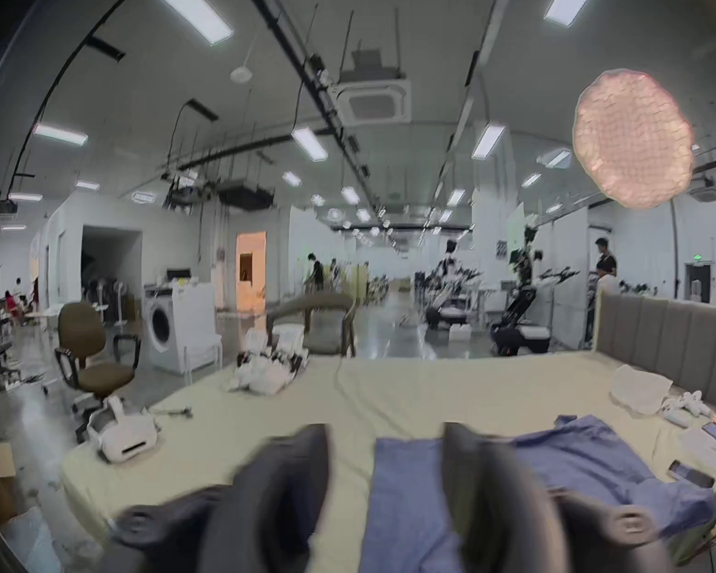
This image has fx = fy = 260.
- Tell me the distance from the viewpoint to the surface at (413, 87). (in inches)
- Approximately 187.4in.
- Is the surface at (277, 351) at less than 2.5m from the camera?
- Yes.
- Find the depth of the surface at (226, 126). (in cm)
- Approximately 594.4cm.
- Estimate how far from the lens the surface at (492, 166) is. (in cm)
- Approximately 581.5cm.
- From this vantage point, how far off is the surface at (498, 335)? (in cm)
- Approximately 265.1cm.
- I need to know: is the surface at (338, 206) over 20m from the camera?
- No.
